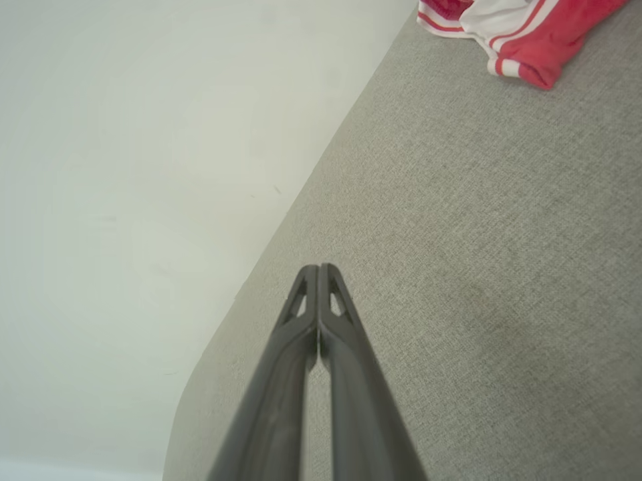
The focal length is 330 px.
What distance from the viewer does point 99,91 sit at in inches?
20.05

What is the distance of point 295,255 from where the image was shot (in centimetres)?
41.9

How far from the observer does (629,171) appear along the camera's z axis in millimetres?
128

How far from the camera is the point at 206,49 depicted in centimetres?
50.3

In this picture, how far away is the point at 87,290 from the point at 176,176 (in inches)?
12.76

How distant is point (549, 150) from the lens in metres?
0.162

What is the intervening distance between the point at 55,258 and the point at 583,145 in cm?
79.3

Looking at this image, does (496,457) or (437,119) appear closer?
(496,457)

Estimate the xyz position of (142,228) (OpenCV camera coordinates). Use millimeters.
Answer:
(-334, -23, 618)

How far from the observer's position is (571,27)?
161mm

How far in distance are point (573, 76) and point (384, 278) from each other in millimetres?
159

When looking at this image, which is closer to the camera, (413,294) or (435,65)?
(413,294)

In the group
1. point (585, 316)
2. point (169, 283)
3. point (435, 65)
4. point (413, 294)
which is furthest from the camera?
point (169, 283)

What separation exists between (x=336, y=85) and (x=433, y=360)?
1.615 feet

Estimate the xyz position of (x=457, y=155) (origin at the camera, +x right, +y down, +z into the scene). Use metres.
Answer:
(0.094, -0.059, 0.225)

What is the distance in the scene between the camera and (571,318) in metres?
0.127

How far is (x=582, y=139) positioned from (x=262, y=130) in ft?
1.609

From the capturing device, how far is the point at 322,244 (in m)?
0.370

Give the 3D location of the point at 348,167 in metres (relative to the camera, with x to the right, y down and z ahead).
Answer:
(0.033, -0.087, 0.391)

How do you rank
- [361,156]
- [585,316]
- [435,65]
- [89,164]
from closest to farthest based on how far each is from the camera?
[585,316]
[435,65]
[361,156]
[89,164]

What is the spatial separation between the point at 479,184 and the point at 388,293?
0.092 meters

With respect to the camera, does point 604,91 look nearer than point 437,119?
Yes

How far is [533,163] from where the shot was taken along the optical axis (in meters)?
0.167
